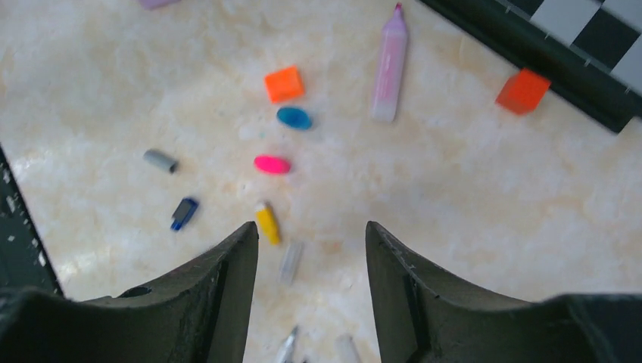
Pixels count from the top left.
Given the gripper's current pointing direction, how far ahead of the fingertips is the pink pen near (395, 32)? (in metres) 0.201m
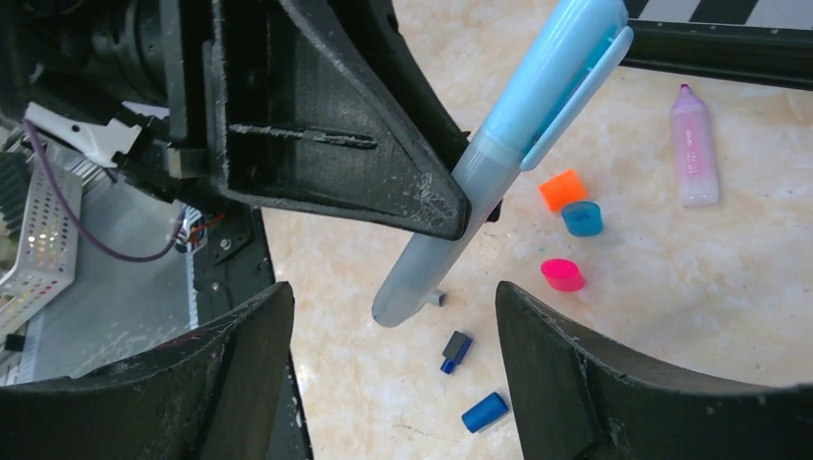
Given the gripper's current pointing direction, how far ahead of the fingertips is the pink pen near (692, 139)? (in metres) 0.161m
